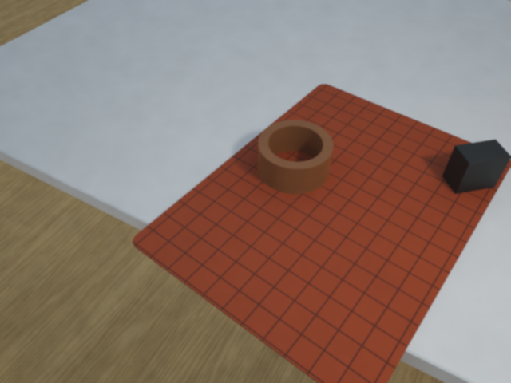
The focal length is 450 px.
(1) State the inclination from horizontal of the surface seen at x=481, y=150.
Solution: 0 deg
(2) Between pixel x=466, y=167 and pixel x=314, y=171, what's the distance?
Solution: 0.195m
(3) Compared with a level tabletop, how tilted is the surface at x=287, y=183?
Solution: 90 deg
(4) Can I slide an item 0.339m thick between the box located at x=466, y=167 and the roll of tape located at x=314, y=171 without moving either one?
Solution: nope
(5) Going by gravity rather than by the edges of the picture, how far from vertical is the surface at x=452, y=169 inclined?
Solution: 0 deg
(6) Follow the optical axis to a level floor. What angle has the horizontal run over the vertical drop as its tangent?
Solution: 43 deg
